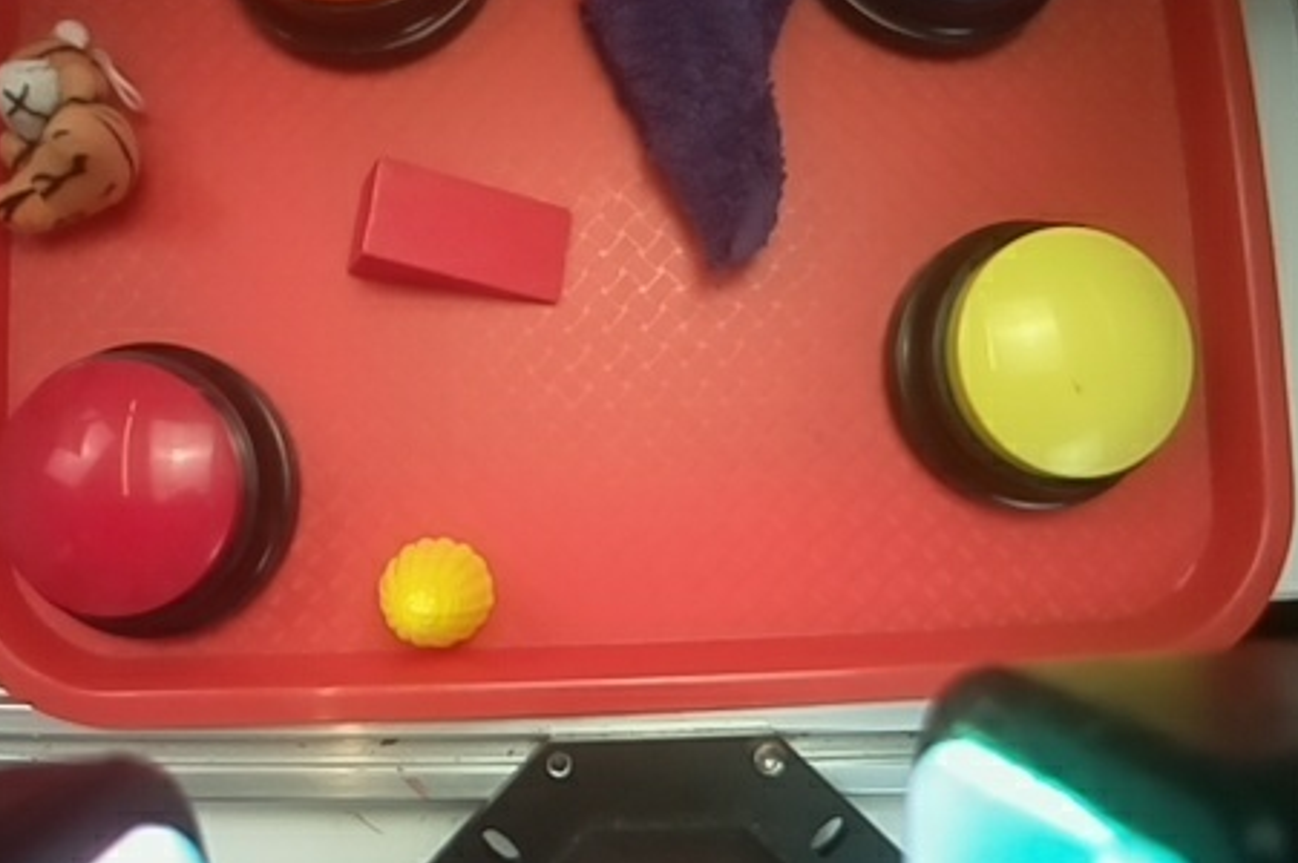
How far does the wedge extend at its longest? Measure in cm. Leave out the unit.
6.1
How much jaw opening does the wedge require? Measure in cm. Leave out the unit.
3.1
Please determine how far apart the red button @ <130, 487> and the tray @ <625, 637> are. Measure in cm. Leave out the unit.
14.5
Estimate depth: the red button @ <130, 487>. Measure in cm. Leave out the unit.
25.2
Give me the width of the corn toy @ <438, 591>, please. Measure in cm. Leave out the unit.
3.2
Determine the distance from the yellow button @ <1060, 358> to the small tiger toy @ <67, 128>. Measure in cm. Leave out the unit.
28.8
